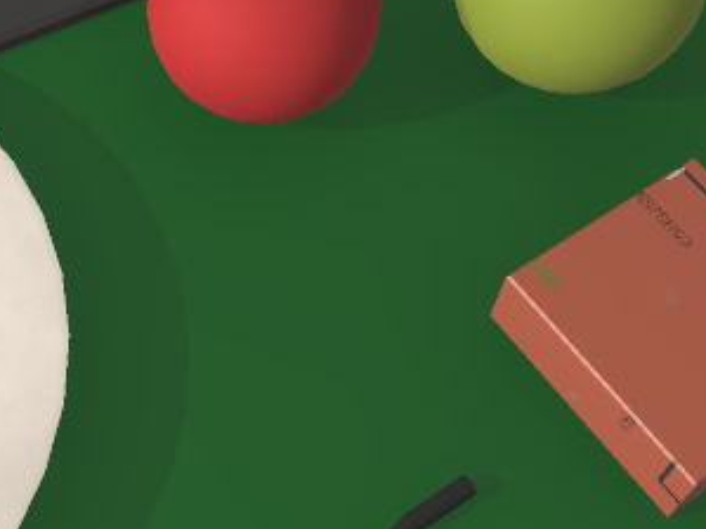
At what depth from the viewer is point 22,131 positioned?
1.603 ft

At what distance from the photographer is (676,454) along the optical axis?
0.428 metres

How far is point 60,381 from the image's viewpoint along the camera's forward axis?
0.419 meters

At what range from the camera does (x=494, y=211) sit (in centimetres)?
49.3

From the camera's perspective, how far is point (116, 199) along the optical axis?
1.573 feet

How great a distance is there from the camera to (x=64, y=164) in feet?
1.588

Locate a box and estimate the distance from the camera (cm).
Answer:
[683,334], 44.7 cm

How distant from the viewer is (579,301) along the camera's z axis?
44.9cm
